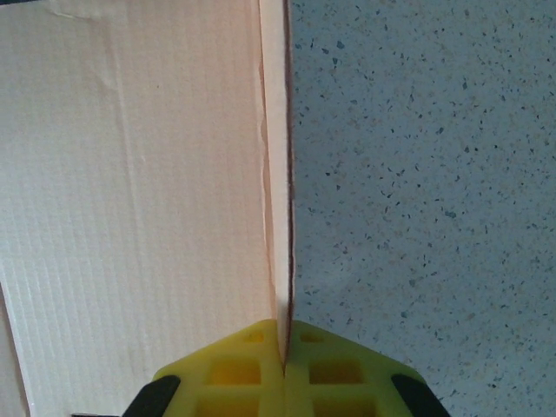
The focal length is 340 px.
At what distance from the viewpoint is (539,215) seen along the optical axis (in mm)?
205

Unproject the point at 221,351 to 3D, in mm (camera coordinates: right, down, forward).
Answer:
(-13, 30, 74)

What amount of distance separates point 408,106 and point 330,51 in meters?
0.051

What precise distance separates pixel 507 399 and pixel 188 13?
0.858 feet

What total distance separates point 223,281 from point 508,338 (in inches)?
6.85

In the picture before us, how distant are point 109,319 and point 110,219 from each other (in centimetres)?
4.1

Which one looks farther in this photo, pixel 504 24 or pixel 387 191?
pixel 504 24

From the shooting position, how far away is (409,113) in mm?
183

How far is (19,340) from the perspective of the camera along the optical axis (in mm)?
139

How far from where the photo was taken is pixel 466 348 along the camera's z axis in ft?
0.624

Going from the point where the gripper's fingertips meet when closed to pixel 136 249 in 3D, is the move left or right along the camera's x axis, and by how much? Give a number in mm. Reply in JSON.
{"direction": "left", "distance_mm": 60}

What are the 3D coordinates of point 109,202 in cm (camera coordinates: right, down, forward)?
(-6.9, -0.4, 13.8)

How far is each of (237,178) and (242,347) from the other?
0.080 metres

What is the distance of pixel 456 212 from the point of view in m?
0.190

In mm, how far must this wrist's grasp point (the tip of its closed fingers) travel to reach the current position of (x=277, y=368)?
27

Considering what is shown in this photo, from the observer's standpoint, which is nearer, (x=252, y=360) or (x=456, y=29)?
(x=252, y=360)

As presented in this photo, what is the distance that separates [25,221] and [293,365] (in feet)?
0.420

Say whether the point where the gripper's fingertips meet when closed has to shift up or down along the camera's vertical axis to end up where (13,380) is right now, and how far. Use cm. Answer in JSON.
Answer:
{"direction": "down", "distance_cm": 3.6}

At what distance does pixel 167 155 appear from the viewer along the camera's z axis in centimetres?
13.8

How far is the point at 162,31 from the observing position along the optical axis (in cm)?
13.2

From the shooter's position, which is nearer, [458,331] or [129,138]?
[129,138]

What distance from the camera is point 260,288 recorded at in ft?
0.468

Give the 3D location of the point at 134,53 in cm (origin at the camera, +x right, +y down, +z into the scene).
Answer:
(-5.7, -6.2, 13.2)

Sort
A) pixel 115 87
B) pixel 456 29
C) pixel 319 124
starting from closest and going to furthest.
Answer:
pixel 115 87
pixel 319 124
pixel 456 29

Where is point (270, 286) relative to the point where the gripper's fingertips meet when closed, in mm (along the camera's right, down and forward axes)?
(-5, -4, 50)

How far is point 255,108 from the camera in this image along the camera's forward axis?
5.46 inches

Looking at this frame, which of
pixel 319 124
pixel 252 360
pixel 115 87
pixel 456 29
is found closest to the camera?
pixel 252 360
